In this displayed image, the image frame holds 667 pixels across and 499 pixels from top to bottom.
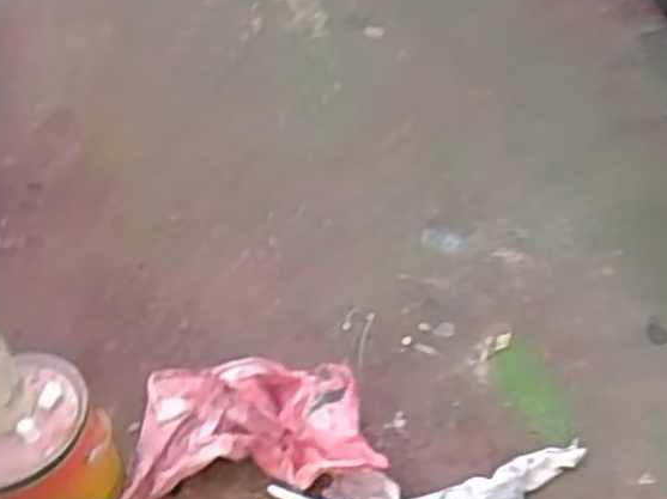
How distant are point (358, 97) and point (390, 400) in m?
0.676

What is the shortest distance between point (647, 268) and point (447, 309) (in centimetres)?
31.0

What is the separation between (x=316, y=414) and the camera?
1014 millimetres

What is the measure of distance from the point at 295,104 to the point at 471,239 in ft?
1.621

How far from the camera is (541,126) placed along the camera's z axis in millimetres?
1442

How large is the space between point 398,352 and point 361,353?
5.1 cm

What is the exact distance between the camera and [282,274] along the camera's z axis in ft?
4.164

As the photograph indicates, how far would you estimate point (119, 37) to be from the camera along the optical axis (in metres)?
1.826

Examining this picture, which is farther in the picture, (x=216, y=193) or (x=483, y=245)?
(x=216, y=193)

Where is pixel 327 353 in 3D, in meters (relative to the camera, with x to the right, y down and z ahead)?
(-0.006, 0.140, 1.160)

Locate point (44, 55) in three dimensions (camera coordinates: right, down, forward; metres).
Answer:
(-0.587, -0.399, 1.734)

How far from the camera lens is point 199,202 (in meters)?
1.384

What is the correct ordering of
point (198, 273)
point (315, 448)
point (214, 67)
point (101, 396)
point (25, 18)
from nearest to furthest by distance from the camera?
point (315, 448) → point (101, 396) → point (198, 273) → point (214, 67) → point (25, 18)

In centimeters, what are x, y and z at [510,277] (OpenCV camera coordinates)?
(26.0, 4.0, 121.5)

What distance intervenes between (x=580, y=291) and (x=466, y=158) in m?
0.314

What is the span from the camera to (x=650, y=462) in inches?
40.26

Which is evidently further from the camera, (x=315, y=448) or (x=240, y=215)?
(x=240, y=215)

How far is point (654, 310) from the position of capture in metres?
1.163

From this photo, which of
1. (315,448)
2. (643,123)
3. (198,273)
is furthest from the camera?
(643,123)

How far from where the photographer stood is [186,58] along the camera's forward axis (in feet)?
5.722

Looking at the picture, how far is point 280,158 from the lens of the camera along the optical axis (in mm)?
1458

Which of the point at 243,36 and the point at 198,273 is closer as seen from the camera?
the point at 198,273

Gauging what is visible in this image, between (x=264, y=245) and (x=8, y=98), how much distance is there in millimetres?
680
